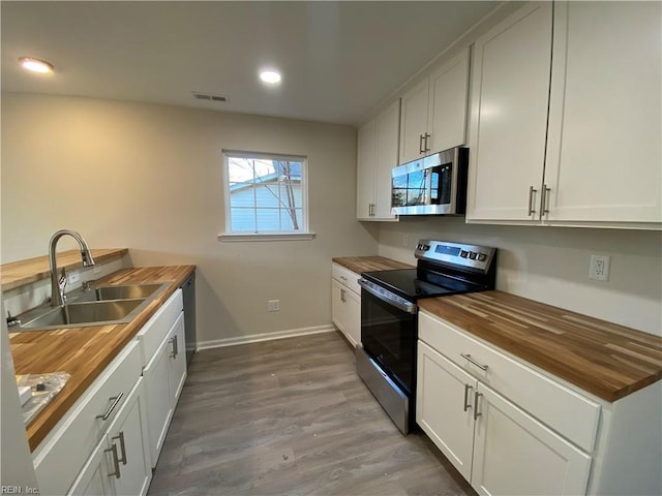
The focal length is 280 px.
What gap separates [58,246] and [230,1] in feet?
7.96

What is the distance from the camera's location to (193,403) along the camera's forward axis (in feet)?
6.68

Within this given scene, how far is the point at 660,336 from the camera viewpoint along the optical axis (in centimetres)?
113

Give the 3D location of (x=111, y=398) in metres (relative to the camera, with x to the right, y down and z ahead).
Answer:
(-0.78, 0.53, 0.98)

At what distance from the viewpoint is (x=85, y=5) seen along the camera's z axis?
1349mm

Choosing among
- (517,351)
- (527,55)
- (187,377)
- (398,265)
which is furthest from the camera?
(398,265)

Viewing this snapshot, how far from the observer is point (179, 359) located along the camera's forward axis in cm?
205

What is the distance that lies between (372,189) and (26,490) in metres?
2.70

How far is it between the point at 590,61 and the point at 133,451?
2417 millimetres

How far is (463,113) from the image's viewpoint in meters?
1.65

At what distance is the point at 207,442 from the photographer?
1.69 m

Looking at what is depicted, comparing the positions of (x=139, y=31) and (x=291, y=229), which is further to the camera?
(x=291, y=229)

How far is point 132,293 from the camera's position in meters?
1.98

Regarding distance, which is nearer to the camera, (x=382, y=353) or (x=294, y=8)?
(x=294, y=8)

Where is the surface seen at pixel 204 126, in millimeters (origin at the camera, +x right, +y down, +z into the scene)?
(-1215, -1165, 2664)

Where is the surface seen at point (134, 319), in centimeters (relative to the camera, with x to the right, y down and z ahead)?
(-90, 33, 127)

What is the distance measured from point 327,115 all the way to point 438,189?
5.07 feet

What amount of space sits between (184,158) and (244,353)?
1.98m

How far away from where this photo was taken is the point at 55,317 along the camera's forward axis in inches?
57.9

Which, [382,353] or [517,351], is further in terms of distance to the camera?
[382,353]

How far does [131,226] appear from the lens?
2.57m

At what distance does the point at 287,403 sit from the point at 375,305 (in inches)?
38.2

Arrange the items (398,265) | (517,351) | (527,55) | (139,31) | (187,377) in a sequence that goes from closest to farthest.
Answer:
1. (517,351)
2. (527,55)
3. (139,31)
4. (187,377)
5. (398,265)
